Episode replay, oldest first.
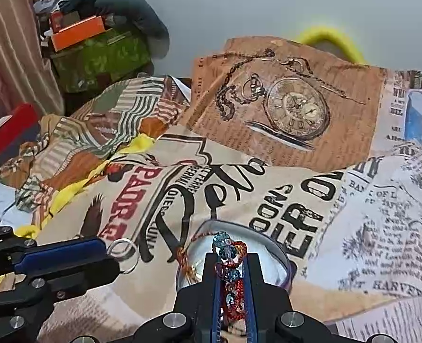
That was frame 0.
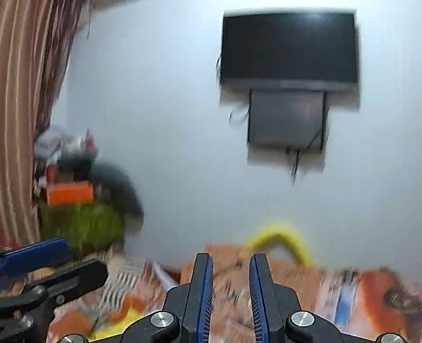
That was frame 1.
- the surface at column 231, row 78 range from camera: 1519 mm
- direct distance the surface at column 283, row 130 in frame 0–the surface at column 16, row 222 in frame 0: 661 mm
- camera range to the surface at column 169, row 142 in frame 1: 1775 mm
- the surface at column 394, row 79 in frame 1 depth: 1237 mm
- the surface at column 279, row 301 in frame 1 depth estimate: 86 mm
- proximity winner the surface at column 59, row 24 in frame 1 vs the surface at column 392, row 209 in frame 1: the surface at column 392, row 209 in frame 1
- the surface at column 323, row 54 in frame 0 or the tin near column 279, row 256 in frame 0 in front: the tin near column 279, row 256 in frame 0
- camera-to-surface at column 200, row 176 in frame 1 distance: 1714 mm
